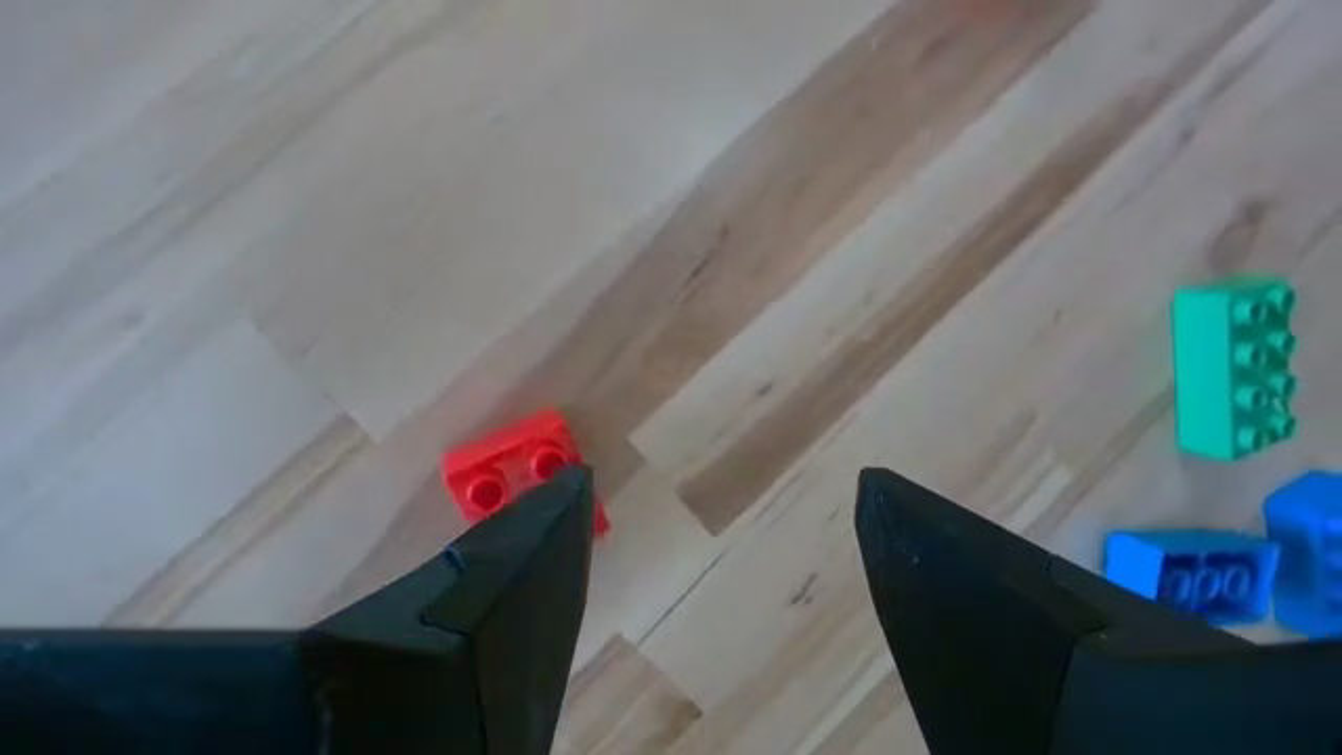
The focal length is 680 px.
Question: For the blue brick @ x=1204, y=569 to end up at the red block @ x=500, y=464, does it shift right or left?
A: right B: left
Answer: B: left

Question: depth check: moving the red block @ x=500, y=464 to the blue brick @ x=1204, y=569, does it go closer to the camera or farther from it?
A: closer B: farther
Answer: B: farther

Question: To land on the green block @ x=1231, y=336, should the red block @ x=500, y=464 move up or down on screen?
A: up B: down
Answer: A: up

Question: Where is the green block @ x=1231, y=336 relative to the red block @ x=500, y=464 in the image, left or right?
A: right B: left
Answer: A: right

Question: Should the blue brick @ x=1204, y=569 go down or up in the frame in order to reach the green block @ x=1231, y=336?
A: up B: down
Answer: A: up

